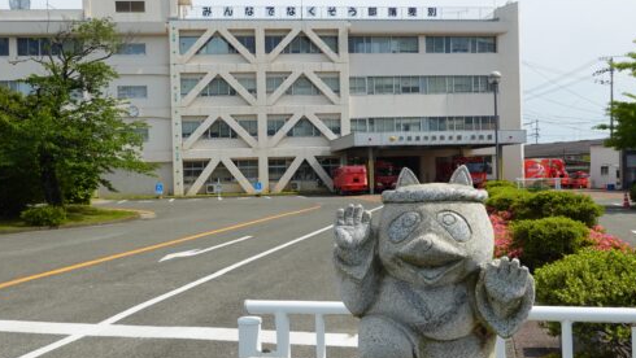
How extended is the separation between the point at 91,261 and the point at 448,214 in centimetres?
1259

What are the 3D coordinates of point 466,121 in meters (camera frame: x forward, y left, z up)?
(51.82, -12.92, 5.03)

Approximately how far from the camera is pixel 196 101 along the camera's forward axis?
163ft

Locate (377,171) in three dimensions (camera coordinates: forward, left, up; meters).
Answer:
(47.04, -4.68, 0.56)

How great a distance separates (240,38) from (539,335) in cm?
4683

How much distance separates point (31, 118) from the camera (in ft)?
81.0

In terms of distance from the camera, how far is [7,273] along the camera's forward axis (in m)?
12.0

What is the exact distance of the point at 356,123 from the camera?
51.5 metres

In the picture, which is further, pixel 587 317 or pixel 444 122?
pixel 444 122

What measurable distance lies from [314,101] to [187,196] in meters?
13.6

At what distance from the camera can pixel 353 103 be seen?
5135 cm

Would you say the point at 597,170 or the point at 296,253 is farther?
the point at 597,170

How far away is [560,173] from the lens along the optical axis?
51131 millimetres

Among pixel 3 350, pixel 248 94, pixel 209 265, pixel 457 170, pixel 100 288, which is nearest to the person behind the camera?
pixel 457 170

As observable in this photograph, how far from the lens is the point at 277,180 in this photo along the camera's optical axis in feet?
166

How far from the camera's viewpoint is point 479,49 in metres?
52.6

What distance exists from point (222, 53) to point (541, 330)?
46019 millimetres

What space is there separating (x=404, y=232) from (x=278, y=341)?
132cm

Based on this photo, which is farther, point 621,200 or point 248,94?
point 248,94

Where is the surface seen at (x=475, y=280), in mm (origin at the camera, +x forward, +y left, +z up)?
(2612, -695, -452)

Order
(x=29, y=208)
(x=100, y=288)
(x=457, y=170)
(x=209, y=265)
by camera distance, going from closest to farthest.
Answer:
1. (x=457, y=170)
2. (x=100, y=288)
3. (x=209, y=265)
4. (x=29, y=208)

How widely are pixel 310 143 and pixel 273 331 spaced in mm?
43607

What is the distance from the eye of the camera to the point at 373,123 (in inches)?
2030
